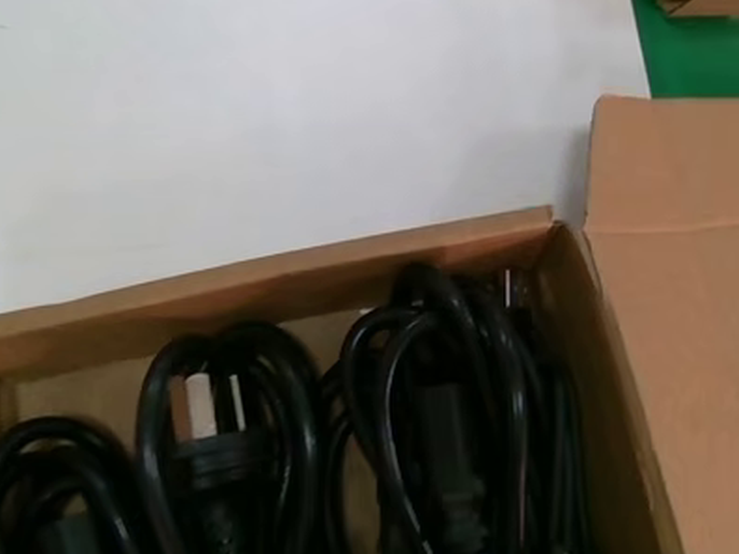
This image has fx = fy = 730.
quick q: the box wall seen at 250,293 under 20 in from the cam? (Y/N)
Y
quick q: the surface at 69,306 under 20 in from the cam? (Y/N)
Y
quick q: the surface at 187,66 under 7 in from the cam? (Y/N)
N
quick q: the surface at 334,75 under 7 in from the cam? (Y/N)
N
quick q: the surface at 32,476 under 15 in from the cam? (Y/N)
Y
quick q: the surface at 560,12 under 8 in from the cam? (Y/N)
N
